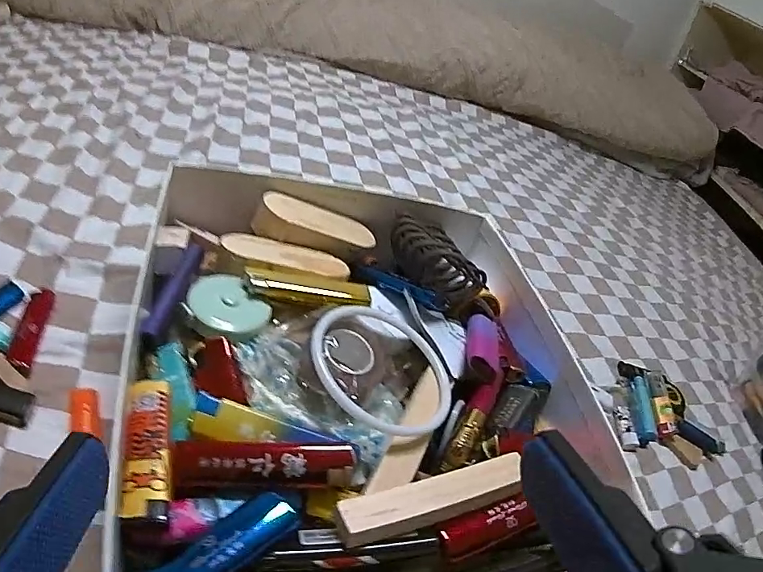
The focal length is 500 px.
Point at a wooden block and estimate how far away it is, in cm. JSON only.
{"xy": [290, 220], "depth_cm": 33.6}
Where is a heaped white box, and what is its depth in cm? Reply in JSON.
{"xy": [209, 198], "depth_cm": 35.9}
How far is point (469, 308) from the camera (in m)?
0.328
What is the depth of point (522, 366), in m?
0.302
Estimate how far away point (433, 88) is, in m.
1.002
